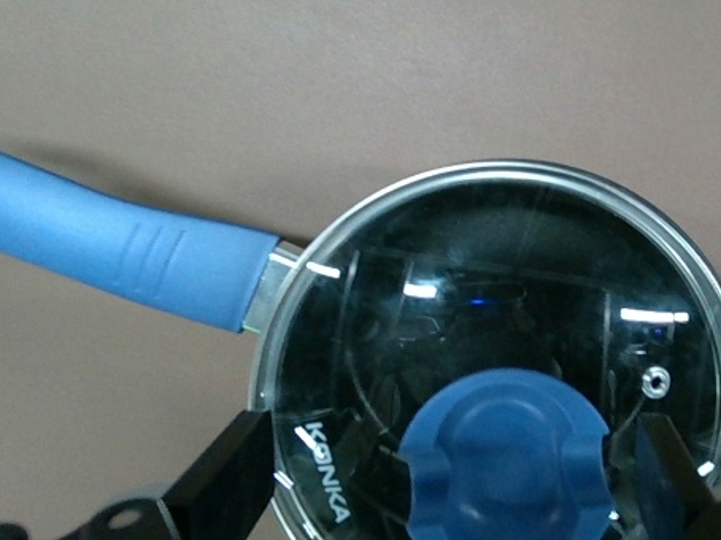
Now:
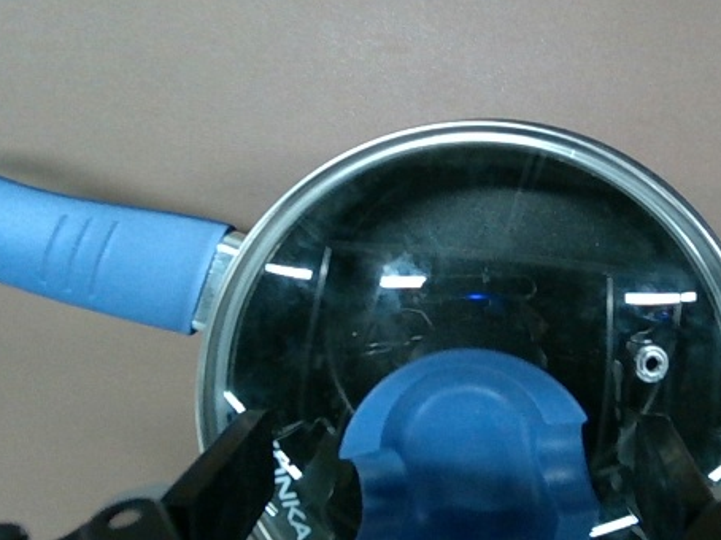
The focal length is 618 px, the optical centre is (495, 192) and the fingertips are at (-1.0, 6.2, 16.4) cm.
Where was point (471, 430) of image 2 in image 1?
[508, 436]
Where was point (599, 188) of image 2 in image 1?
[609, 218]
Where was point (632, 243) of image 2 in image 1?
[632, 265]
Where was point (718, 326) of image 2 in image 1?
[710, 346]
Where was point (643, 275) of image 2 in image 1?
[640, 294]
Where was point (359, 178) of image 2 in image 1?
[400, 207]
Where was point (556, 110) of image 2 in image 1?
[571, 139]
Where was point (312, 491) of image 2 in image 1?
[339, 472]
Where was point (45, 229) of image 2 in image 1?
[122, 235]
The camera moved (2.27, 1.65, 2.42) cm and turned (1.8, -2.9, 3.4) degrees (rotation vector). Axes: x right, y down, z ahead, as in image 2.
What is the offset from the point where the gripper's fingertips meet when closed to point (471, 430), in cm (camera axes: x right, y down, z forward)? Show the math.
Match in image 1: (508, 436)
Lens distortion: small
Corrected for the turn = (508, 436) rotated by (-1.8, 2.9, -3.4) degrees = (555, 457)
Disparity in x = 555 - 471 = 84 px
Pixels from centre = 555 - 495 = 60 px
Depth = (focal length × move right - pixels from centre × move ahead) / disparity = (618 × 2.27 - 60 × 2.42) / 84 = (1402.86 - 145.2) / 84 = 1257.66 / 84 = 15.0 cm
Right of the camera = (x - centre x) × depth / focal length = (471 - 495) × 15.0 / 618 = -0.6 cm
Down from the camera = (y - centre y) × depth / focal length = (430 - 192) × 15.0 / 618 = 5.8 cm
Offset = (right, down, depth) - fingertips = (-0.6, 5.8, 15.0) - (-1.0, 6.2, 16.4) = (0.4, -0.4, -1.4) cm
Between the fingers? yes
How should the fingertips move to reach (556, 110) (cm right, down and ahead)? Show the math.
Match in image 1: (571, 139)
Lens distortion: small
Corrected for the turn = (571, 139) rotated by (-1.8, 2.9, -3.4) degrees = (600, 153)
Disparity in x = 600 - 556 = 44 px
Pixels from centre = 600 - 495 = 105 px
Depth = (focal length × move right - pixels from centre × move ahead) / disparity = (618 × 2.27 - 105 × 2.42) / 44 = (1402.86 - 254.1) / 44 = 1148.76 / 44 = 26.1 cm
Right of the camera = (x - centre x) × depth / focal length = (556 - 495) × 26.1 / 618 = 2.6 cm
Down from the camera = (y - centre y) × depth / focal length = (110 - 192) × 26.1 / 618 = -3.5 cm
Offset = (right, down, depth) - fingertips = (2.6, -3.5, 26.1) - (-1.0, 6.2, 16.4) = (3.6, -9.7, 9.7) cm
Between the fingers? no
